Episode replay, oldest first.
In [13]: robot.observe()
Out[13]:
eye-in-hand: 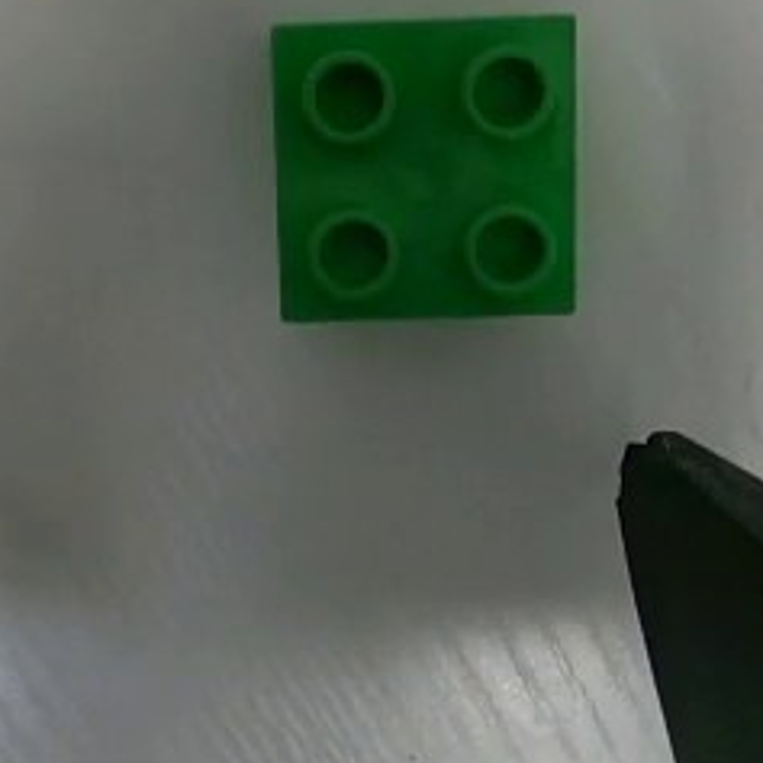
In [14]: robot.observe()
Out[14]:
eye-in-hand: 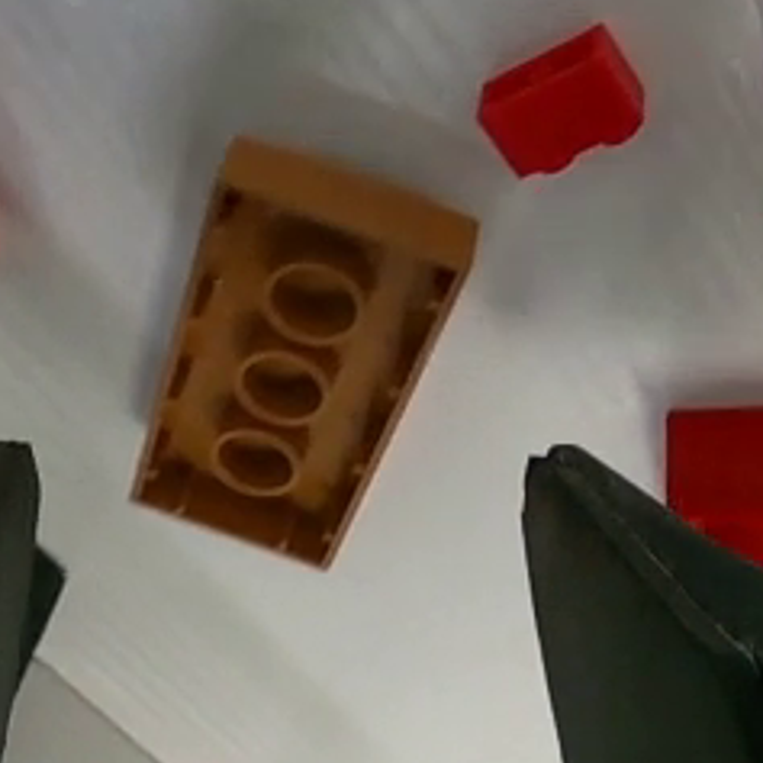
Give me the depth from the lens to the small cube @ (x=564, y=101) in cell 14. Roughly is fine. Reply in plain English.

Roughly 5 in.

